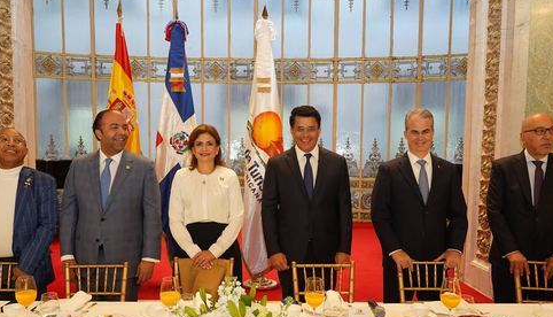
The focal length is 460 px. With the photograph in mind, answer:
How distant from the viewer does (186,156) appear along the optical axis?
4.93m

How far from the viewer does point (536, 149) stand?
2.97 metres

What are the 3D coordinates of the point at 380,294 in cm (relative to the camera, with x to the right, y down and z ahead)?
(105, 138, 463)

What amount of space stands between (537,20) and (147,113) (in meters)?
6.60

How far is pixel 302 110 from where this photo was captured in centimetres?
298

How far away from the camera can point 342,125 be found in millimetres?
8879

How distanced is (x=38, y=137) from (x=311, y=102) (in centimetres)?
500

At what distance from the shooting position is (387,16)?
28.0 feet

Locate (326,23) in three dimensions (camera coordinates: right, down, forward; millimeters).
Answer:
(951, -2568, 8716)

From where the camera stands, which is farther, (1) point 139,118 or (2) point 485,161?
(1) point 139,118

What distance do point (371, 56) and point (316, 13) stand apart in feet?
4.39

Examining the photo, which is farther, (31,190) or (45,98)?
(45,98)

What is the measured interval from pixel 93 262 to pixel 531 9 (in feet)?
13.6

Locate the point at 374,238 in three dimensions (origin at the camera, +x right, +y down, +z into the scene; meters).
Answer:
(1.55, 1.26, 7.23)

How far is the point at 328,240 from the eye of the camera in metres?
3.05

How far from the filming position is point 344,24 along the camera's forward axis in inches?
342

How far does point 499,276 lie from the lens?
3.09 metres

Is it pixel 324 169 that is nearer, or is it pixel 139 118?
pixel 324 169

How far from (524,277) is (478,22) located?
268 centimetres

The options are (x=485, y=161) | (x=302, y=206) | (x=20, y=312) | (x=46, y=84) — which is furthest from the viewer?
(x=46, y=84)

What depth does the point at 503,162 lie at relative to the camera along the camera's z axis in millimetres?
3094

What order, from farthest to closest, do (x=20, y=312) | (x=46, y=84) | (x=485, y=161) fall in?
(x=46, y=84) > (x=485, y=161) > (x=20, y=312)

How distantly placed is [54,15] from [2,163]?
19.8 ft
